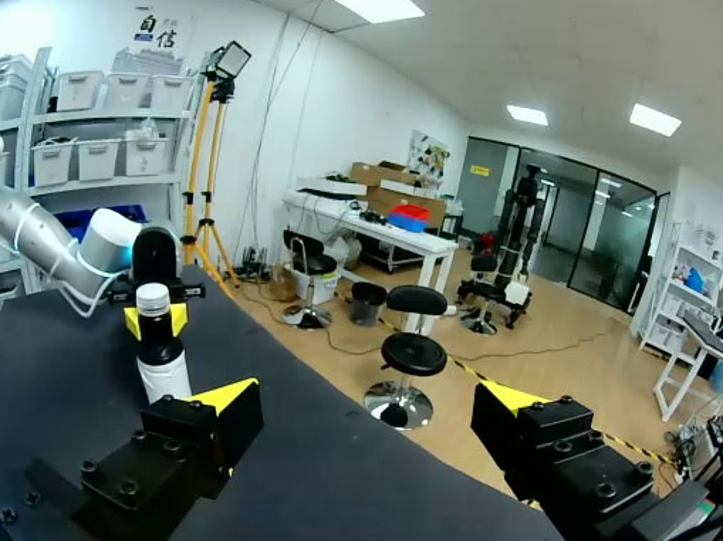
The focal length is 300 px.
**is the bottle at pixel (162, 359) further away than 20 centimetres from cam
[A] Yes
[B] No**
[A] Yes

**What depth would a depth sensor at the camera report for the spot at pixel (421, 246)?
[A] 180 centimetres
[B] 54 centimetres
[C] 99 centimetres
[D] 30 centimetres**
[A] 180 centimetres

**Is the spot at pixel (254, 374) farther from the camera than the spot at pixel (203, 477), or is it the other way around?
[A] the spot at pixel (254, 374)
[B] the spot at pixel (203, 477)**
[A] the spot at pixel (254, 374)

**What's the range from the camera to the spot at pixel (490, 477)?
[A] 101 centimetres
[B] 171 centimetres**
[A] 101 centimetres

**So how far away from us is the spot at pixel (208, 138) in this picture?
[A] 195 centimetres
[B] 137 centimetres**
[A] 195 centimetres

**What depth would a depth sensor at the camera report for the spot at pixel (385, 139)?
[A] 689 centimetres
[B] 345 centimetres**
[B] 345 centimetres

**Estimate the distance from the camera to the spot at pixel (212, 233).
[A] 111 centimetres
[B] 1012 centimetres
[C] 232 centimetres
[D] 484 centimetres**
[C] 232 centimetres

